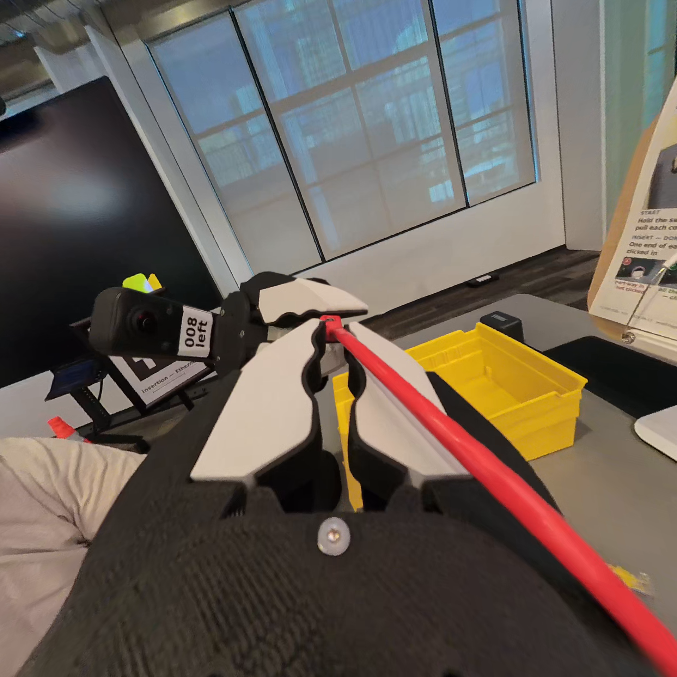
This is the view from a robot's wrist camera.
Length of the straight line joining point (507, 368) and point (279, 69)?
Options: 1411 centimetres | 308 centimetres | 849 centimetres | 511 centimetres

308 centimetres

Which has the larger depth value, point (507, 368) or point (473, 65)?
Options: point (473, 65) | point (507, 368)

point (473, 65)

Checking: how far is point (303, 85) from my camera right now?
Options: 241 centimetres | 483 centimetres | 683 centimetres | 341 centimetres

241 centimetres

